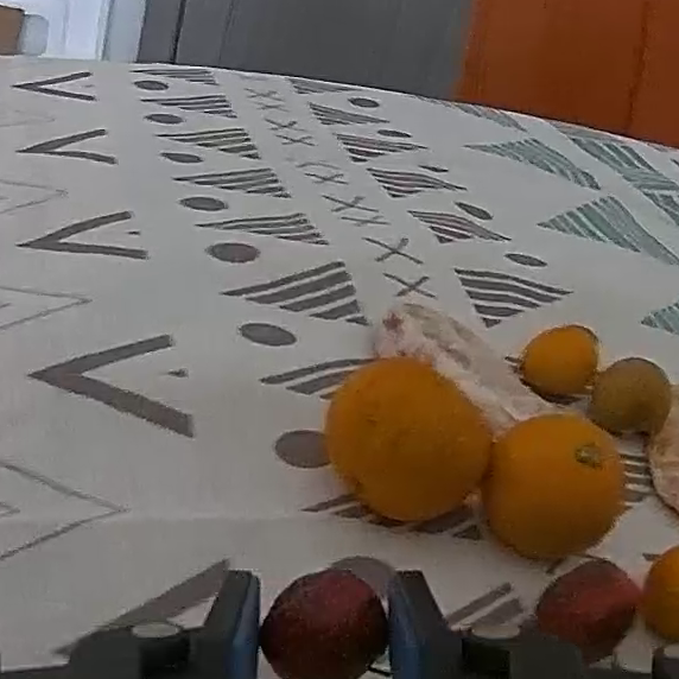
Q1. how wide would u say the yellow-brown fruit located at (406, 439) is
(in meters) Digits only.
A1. 0.042

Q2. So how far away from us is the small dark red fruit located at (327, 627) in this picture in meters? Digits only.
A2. 0.130

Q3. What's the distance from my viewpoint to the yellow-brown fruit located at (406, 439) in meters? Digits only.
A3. 0.211

